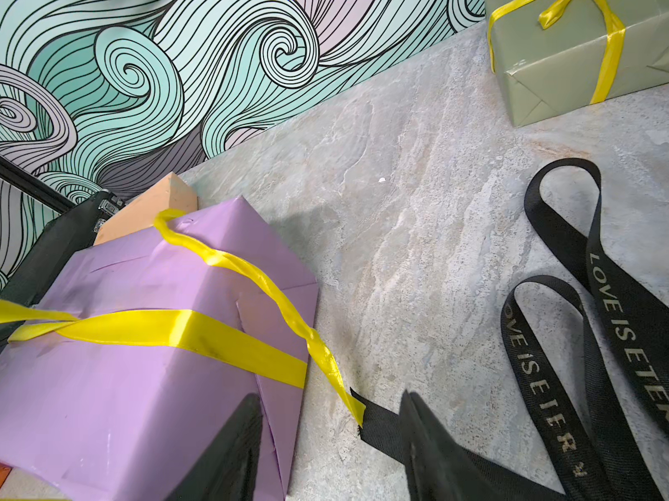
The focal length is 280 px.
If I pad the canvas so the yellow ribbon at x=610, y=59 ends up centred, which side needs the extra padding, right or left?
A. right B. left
A

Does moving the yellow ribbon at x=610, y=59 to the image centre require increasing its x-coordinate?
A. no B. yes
A

